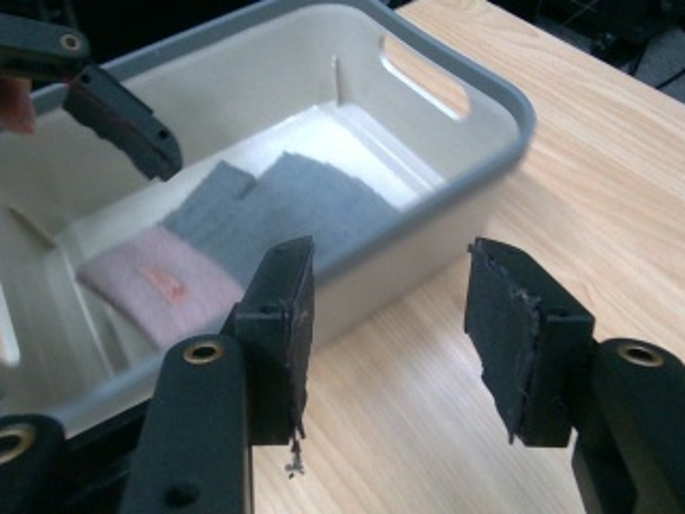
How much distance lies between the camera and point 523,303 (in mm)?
78

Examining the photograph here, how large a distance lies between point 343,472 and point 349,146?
0.218 m

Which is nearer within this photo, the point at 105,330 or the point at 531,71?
the point at 105,330

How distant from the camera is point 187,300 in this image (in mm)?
224

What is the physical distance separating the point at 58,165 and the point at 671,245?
0.375m

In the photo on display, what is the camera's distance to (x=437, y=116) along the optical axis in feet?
0.943

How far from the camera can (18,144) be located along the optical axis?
26.4 cm

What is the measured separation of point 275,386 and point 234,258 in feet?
0.619

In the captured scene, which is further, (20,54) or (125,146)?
(125,146)

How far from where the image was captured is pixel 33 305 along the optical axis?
0.248 metres

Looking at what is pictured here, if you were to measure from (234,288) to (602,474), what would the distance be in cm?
19.1

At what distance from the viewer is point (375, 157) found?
0.330m

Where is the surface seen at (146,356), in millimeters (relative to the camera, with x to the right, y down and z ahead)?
(-106, 54, 253)

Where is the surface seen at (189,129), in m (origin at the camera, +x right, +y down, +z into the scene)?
(-0.105, -0.087, 0.319)

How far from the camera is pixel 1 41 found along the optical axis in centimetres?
13.6

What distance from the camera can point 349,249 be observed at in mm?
184

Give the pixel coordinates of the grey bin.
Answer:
[448,103]

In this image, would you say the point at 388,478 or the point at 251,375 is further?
the point at 388,478
